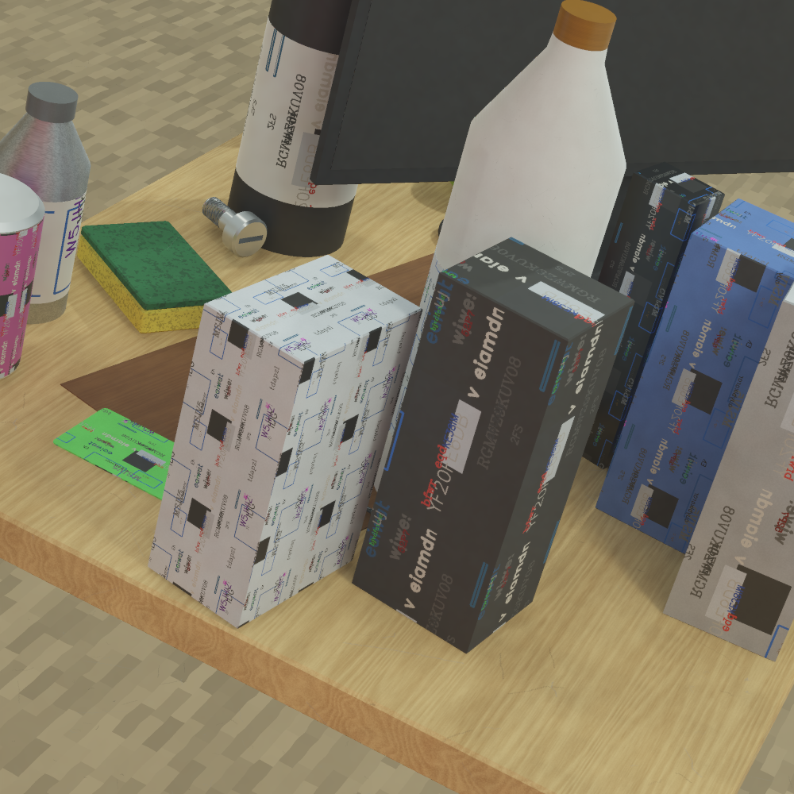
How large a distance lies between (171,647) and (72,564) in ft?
4.80

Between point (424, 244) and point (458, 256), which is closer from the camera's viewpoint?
point (458, 256)

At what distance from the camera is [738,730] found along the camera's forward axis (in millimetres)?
1081

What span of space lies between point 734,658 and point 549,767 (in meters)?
0.17

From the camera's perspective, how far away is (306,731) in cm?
244.7

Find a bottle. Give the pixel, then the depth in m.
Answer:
[58, 184], 1.214 m

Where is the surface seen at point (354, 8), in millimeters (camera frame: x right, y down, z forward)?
(-27, -244, 1265)

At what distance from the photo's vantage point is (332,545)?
3.594 ft

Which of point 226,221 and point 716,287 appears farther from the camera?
point 226,221

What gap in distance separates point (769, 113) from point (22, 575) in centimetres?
138.6

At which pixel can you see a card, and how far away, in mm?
(121,449), 1165 mm

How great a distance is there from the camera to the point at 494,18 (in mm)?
1319

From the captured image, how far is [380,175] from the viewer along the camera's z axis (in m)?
1.35

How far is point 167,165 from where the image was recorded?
3.68 meters

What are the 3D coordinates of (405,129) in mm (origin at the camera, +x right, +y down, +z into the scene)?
(6, -178, 1335)

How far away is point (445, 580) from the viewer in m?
1.07

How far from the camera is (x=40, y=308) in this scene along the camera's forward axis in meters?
1.26

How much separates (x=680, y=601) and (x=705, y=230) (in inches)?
8.35

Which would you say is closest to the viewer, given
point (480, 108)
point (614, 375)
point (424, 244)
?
point (614, 375)
